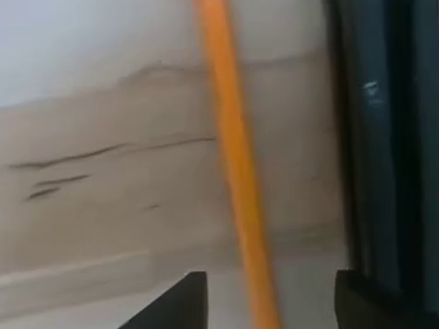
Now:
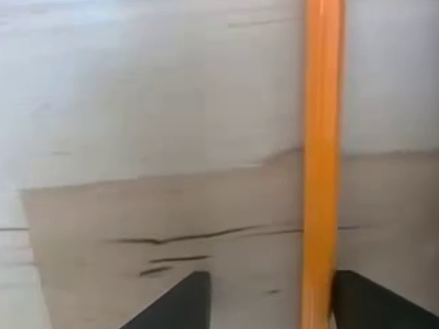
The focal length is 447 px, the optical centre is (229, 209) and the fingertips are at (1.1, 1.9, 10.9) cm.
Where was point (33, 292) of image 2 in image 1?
out of view
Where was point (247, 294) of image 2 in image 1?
[129, 210]
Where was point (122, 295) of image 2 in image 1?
[15, 218]
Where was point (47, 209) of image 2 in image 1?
out of view
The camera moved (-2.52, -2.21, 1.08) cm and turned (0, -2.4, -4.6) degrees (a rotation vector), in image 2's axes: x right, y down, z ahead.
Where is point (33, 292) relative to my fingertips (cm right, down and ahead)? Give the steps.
Match in image 1: out of view, so can't triangulate
Depth by eye ≈ 10.5 cm
Right of the camera = (x − centre x) × depth / focal length = (33 − 229) × 10.5 / 447 = -4.6 cm
Down from the camera = (y − centre y) × depth / focal length = (292 − 209) × 10.5 / 447 = 1.9 cm
From the fingertips = (right, down, depth) − fingertips = (-4.6, 1.9, 10.5) − (1.1, 1.9, 10.9) = (-5.7, 0.0, -0.4) cm
Between the fingers? no
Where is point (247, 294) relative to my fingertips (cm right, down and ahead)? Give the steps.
Match in image 1: (129, 210)
Lens distortion: small
Corrected for the turn = (129, 210) rotated by (0, 2.4, 4.6) degrees = (149, 203)
Parallax in x = 149 − 247 = -98 px
Pixels from centre = 149 − 229 = -80 px
Depth = (focal length × move right − pixels from centre × move ahead) / parallax = (447 × (-2.52) − (-80) × 1.08) / (-98) = (-1126.44 − (-86.4)) / (-98) = -1040.04 / (-98) = 10.6 cm
Right of the camera = (x − centre x) × depth / focal length = (247 − 229) × 10.6 / 447 = 0.4 cm
Down from the camera = (y − centre y) × depth / focal length = (294 − 209) × 10.6 / 447 = 2.0 cm
From the fingertips = (right, down, depth) − fingertips = (0.4, 2.0, 10.6) − (1.1, 1.9, 10.9) = (-0.7, 0.1, -0.3) cm
Between the fingers? yes
